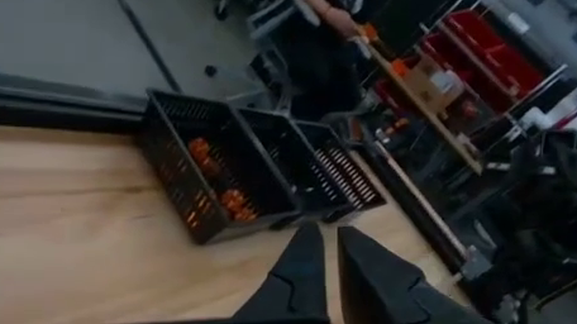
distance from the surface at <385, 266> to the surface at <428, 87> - 2.74 m
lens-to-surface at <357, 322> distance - 0.08 m
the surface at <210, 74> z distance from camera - 2.55 m
